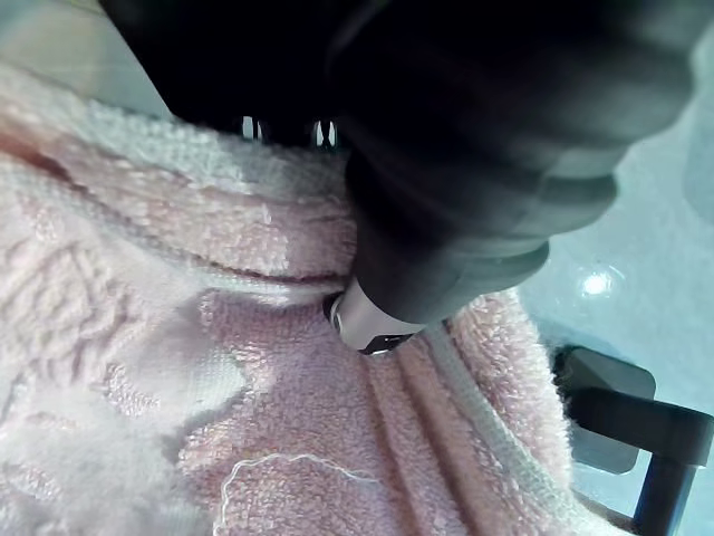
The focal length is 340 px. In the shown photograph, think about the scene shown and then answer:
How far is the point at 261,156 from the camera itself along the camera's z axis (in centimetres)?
10.1

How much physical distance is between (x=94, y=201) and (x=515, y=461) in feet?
0.493

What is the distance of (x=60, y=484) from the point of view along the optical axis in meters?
0.111

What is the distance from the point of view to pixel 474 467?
0.335 feet

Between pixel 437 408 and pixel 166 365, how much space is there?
92mm

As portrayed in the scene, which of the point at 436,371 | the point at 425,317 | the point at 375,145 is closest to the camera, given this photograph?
the point at 375,145

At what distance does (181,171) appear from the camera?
101mm

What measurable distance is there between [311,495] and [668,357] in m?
0.190

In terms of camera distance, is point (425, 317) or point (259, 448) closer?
point (425, 317)

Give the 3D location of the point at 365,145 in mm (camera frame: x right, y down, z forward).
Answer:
(-1, -24, 63)

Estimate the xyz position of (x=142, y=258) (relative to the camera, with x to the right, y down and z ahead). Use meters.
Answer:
(-0.074, -0.006, 0.110)

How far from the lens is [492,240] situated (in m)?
0.062

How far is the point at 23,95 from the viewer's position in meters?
0.093

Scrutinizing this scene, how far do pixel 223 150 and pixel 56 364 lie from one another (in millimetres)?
90

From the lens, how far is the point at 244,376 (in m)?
0.116

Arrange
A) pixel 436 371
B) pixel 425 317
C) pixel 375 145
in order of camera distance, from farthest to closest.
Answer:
pixel 436 371
pixel 425 317
pixel 375 145

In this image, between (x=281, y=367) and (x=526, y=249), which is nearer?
(x=526, y=249)

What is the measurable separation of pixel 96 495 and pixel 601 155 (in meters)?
0.168

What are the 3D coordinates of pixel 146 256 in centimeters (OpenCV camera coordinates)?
(-7.2, -0.7, 11.0)

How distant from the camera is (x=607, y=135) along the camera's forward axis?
0.046 m

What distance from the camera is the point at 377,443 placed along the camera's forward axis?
11.5 cm

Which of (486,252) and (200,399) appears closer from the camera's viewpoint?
(486,252)

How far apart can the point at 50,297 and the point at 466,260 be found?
0.129m
